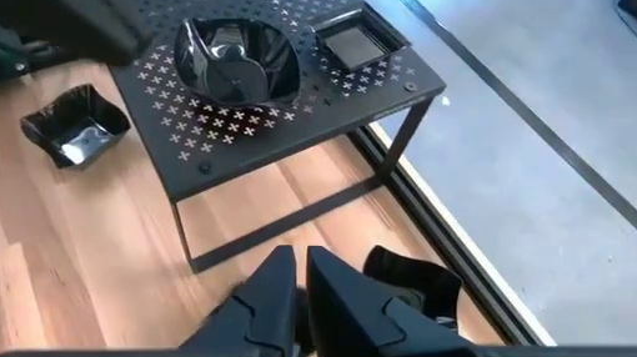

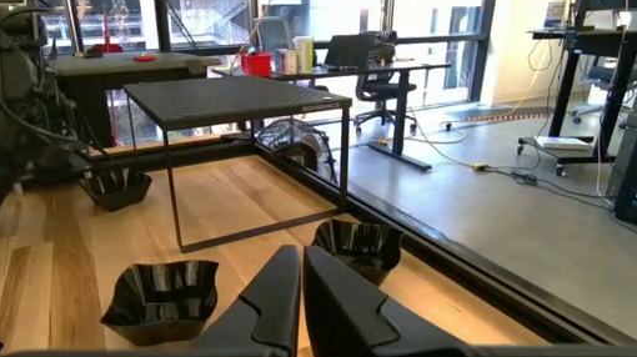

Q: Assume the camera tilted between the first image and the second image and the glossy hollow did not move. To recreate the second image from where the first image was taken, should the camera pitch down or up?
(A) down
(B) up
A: (B)
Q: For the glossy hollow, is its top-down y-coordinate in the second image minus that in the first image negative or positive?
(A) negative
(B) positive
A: (B)
